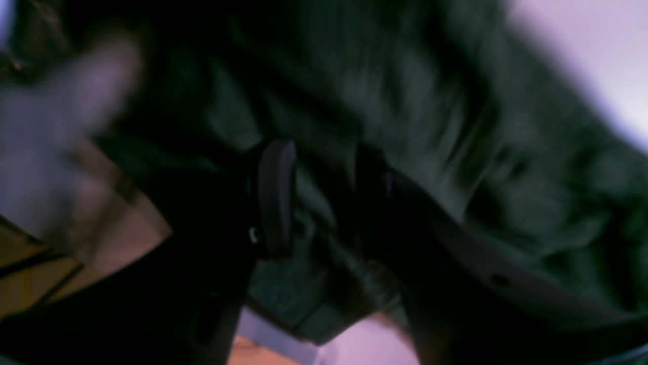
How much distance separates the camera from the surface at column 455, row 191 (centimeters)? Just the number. 19.1
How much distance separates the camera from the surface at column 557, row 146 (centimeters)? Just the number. 19.5
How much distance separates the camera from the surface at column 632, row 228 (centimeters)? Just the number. 18.7
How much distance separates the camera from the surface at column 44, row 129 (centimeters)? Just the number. 19.7
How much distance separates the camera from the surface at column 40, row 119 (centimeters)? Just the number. 19.7
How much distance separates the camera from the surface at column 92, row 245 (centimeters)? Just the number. 20.0
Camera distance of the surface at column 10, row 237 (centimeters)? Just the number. 19.9
